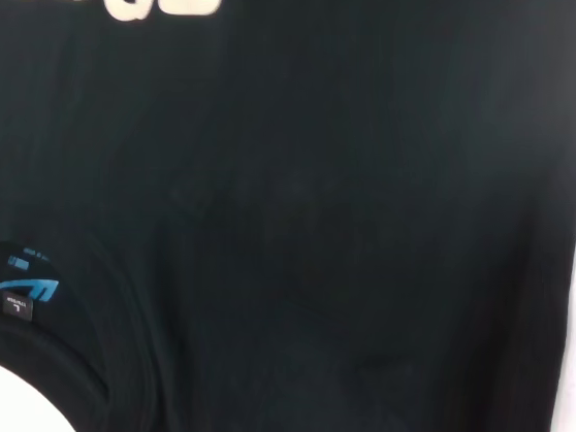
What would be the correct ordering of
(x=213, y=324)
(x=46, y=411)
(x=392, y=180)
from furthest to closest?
(x=46, y=411) → (x=213, y=324) → (x=392, y=180)

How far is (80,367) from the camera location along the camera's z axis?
0.30 m

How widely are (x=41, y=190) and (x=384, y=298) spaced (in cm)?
19.1

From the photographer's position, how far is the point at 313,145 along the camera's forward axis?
0.25 metres

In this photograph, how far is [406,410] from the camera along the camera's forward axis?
0.22 m

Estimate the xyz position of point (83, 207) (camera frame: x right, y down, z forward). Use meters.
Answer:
(-0.100, -0.004, 0.307)

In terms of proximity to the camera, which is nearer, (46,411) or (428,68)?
(428,68)

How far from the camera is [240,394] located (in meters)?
0.26

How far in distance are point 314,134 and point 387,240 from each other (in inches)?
2.04

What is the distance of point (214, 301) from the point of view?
26.7cm

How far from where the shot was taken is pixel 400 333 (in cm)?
22.7

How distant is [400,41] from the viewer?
0.760 feet

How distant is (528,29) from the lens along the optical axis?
21.0 centimetres

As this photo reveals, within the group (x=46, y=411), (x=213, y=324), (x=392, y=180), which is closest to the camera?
(x=392, y=180)

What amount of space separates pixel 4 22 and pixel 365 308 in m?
0.26

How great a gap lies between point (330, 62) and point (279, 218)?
0.07 m

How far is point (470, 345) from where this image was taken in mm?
215

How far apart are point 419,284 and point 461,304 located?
0.02 meters

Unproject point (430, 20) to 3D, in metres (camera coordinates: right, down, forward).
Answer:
(0.051, -0.070, 0.226)

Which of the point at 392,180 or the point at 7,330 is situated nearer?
the point at 392,180

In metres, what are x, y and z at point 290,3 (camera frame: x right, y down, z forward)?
(0.001, -0.086, 0.255)

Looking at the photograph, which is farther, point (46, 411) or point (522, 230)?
point (46, 411)
